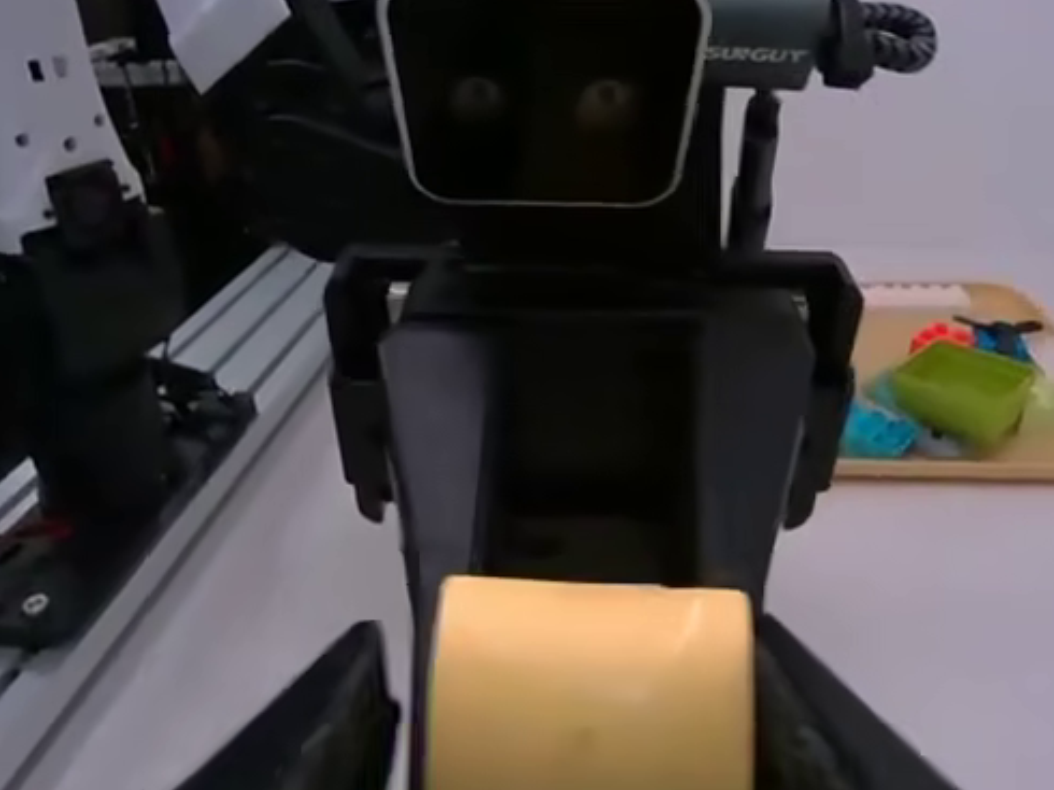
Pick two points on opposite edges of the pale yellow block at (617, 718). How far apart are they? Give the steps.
Actual span ≈ 3.1 cm
Endpoints: (429, 718), (751, 718)
Span in pixels = 751 - 429 = 322 px
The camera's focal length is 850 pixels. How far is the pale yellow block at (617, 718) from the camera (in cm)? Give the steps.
Distance = focal length * actual span / span in pixels = 850 * 3.1 / 322 = 8.2 cm
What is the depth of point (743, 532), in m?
0.118
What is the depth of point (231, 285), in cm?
77.2
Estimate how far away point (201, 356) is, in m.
0.648
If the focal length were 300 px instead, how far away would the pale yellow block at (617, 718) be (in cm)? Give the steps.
Distance = focal length * actual span / span in pixels = 300 * 3.1 / 322 = 2.9 cm
